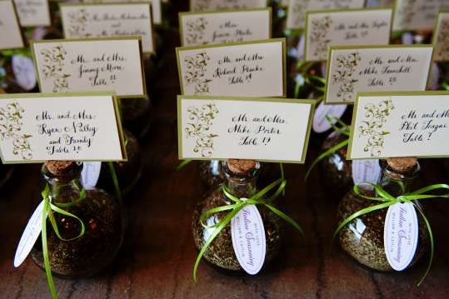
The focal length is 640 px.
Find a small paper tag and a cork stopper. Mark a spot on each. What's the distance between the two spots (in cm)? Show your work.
Small paper tag: pixel (249, 239), depth ≈ 42.7 cm
Cork stopper: pixel (402, 164), depth ≈ 42.3 cm
Gap in the image plane ≈ 11.4 cm
Depth gap = 42.7 - 42.3 = 0.4 cm
Straight-line distance = √(gap in the image plane² + depth gap²) = √(11.4² + 0.4²) = 11.4 cm
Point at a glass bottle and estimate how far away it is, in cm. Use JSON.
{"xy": [70, 227], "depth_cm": 42.9}
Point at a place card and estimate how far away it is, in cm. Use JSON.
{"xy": [56, 127], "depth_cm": 41.9}
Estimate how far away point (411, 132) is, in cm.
41.9
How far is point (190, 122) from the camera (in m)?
0.41
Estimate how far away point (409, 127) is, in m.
0.42
